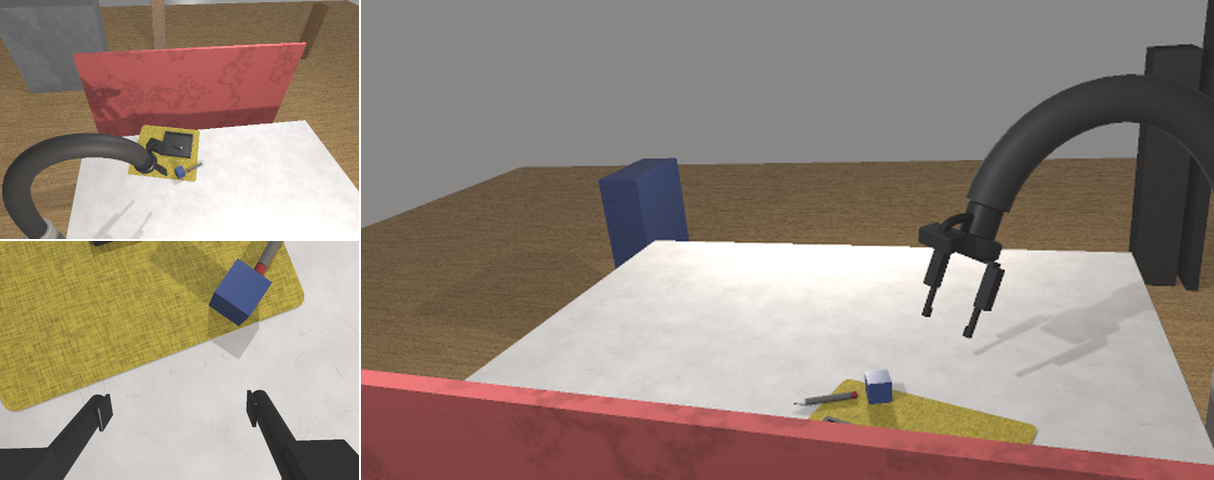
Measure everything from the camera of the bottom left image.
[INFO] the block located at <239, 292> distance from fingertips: 123 mm
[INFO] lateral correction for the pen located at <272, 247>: Right
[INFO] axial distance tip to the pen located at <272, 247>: 152 mm
